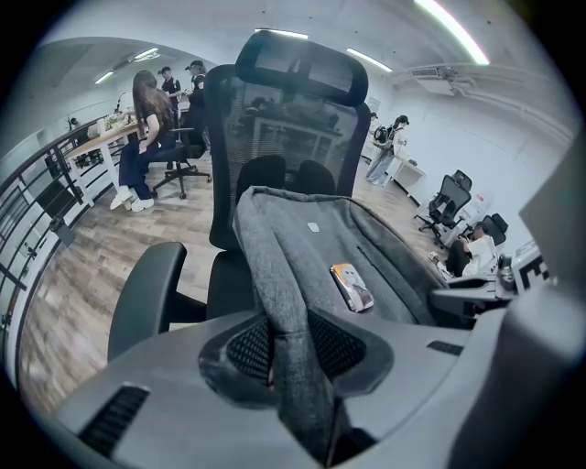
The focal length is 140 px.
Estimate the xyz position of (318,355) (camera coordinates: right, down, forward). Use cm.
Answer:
(1.9, 9.5, 8.8)

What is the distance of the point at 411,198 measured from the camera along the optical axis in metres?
2.887

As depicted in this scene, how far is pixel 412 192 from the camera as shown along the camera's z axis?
9.329 ft

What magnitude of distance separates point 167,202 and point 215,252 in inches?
33.49

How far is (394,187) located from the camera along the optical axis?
310.5 cm

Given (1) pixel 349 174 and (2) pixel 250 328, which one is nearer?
(2) pixel 250 328

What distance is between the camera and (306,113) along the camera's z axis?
1.007 ft

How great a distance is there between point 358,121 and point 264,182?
373 millimetres

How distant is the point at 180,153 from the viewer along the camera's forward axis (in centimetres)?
97.4

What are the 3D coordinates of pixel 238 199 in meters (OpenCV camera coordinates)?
(-0.148, -0.099, 0.351)

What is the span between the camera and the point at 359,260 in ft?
0.652

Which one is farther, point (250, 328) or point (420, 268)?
point (420, 268)

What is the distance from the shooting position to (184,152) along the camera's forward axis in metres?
1.001

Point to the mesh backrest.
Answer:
[284,110]

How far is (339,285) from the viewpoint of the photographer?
0.155 meters

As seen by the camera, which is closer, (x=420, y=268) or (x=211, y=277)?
(x=420, y=268)

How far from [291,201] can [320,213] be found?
0.058 meters

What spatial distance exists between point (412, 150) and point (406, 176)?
75.0cm
